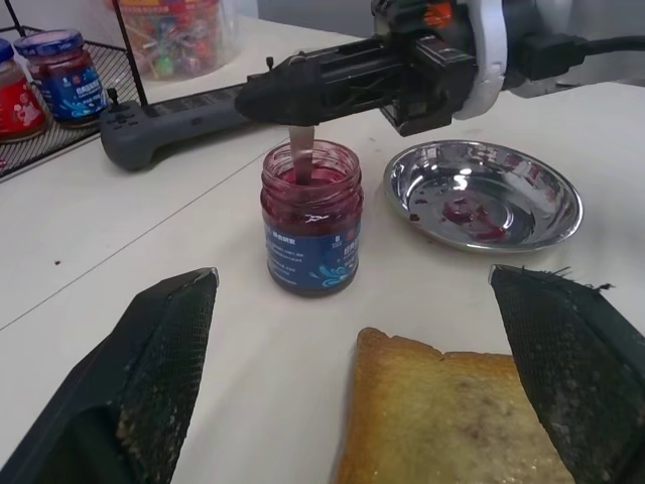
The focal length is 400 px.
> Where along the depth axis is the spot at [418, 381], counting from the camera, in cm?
Roughly 18.2 cm.
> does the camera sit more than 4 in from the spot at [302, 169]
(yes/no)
Yes.
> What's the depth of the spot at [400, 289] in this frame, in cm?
It's 25.2 cm away.
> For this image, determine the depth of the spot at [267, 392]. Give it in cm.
I'd say 20.0 cm.
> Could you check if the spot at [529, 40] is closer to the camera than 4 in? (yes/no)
No.
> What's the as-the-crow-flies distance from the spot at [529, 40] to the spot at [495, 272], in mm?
129 mm or so.
